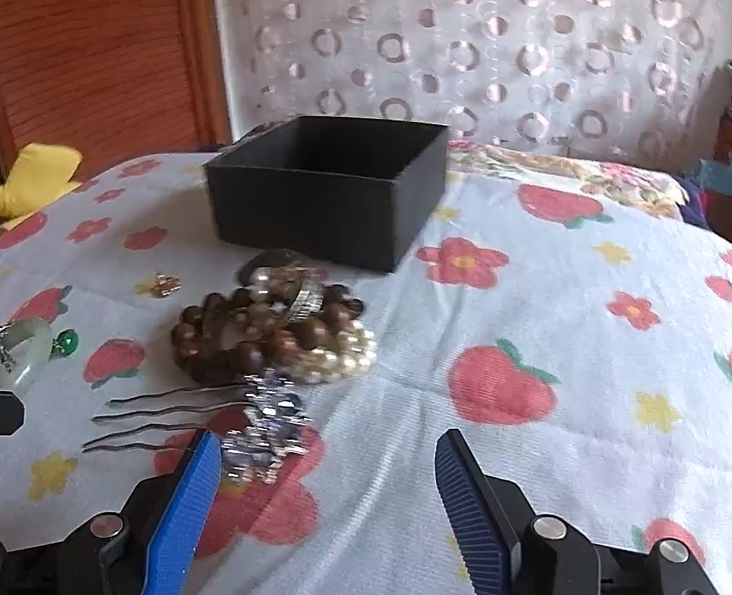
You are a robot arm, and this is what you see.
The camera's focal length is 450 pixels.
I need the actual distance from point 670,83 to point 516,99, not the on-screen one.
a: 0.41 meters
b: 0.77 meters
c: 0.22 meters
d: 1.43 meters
b
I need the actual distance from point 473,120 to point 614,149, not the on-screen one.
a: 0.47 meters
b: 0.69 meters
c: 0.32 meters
b
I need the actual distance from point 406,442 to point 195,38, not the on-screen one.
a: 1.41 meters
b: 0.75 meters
a
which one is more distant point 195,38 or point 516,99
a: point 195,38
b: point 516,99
b
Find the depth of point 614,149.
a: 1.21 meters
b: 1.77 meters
b
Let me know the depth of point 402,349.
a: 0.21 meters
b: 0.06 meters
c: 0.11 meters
a
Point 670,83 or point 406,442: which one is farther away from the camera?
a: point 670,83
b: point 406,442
a
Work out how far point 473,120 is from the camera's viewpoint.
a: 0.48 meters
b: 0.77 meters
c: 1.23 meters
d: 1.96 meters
d
